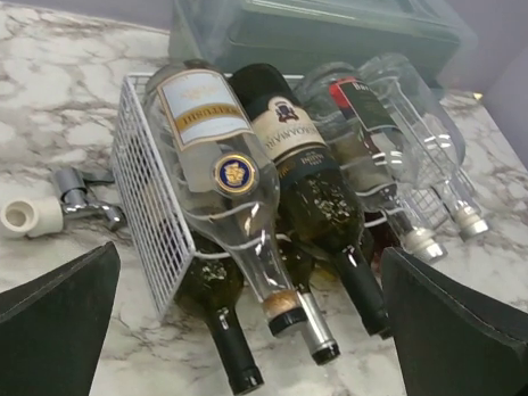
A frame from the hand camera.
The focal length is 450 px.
(1) Suppose two grippers wait at opposite side edges of the image. Which one, right or left, has the shorter reach to the wine rack located at (159, 231)?
(A) left
(B) right
Solution: A
(2) Would the horizontal pixel coordinate of the centre be smaller than that of the wine rack located at (159, 231)?
(A) no
(B) yes
Solution: A
